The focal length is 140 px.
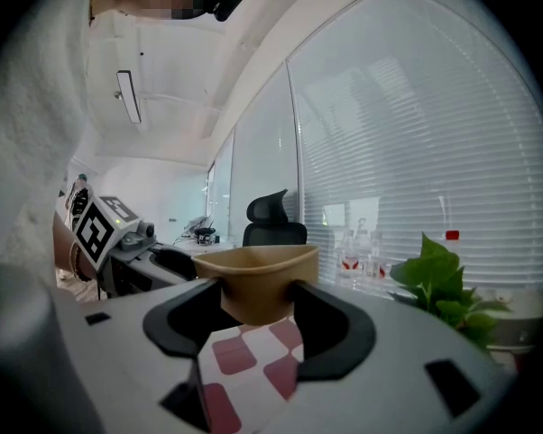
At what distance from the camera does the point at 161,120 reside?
205.6 cm

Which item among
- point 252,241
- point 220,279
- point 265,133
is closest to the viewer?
point 220,279

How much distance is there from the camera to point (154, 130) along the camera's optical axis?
2.249 meters

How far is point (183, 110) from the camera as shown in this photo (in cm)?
202.6

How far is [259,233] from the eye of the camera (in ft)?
2.631

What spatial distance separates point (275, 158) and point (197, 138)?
3298mm

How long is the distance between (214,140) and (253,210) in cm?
272.8

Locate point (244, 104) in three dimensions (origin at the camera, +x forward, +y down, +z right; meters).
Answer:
(1.345, -1.363, -0.300)

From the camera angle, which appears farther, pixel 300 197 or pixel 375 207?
pixel 300 197

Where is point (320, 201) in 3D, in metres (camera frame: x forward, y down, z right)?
(0.614, -0.072, 0.228)

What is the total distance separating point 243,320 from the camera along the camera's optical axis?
9.9cm

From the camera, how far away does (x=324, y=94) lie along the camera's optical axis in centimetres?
54.3

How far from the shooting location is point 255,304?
0.097 m

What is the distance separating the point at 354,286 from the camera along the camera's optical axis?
0.359m

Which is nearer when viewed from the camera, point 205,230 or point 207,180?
point 205,230

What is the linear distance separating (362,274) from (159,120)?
12.914ft

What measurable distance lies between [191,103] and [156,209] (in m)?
2.343

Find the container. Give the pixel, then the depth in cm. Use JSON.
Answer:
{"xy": [255, 274], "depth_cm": 9.5}
